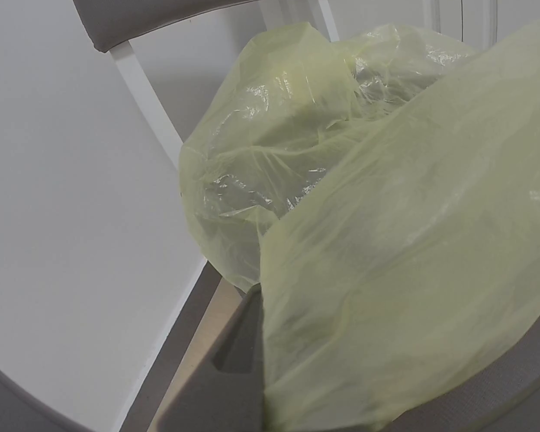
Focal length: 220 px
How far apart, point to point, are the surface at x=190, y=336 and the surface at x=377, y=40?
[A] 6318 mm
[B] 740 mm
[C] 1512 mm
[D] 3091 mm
[B] 740 mm
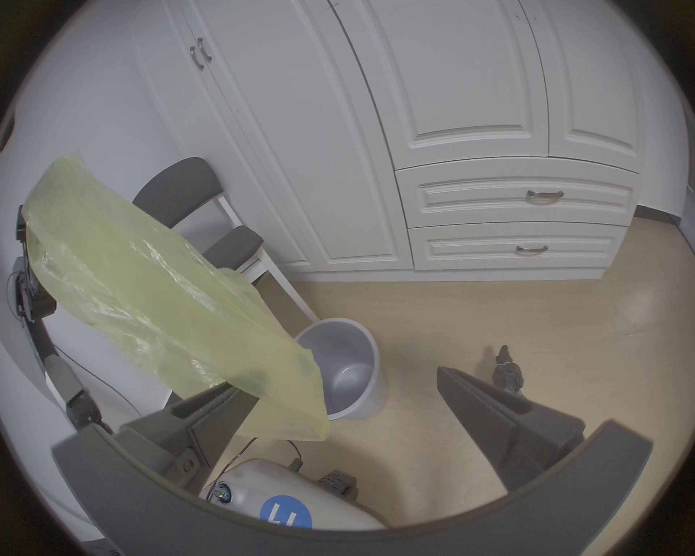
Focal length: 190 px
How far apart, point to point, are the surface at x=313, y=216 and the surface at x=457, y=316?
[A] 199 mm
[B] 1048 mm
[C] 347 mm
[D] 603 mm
[D] 603 mm
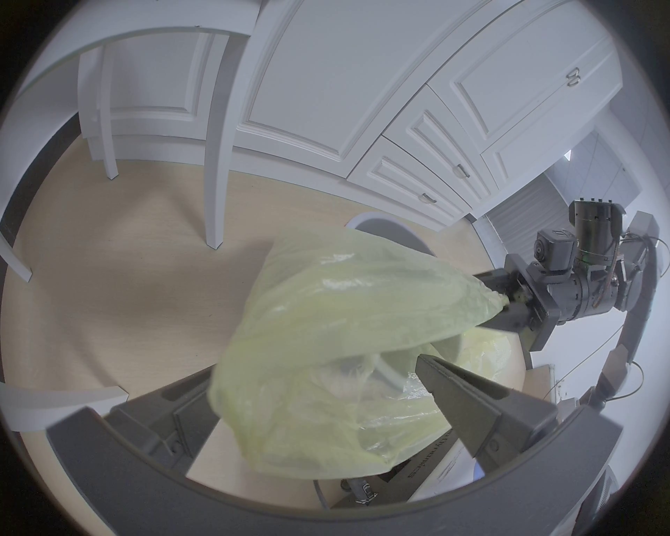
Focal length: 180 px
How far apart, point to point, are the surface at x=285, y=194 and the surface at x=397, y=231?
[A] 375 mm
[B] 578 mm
[A] 375 mm
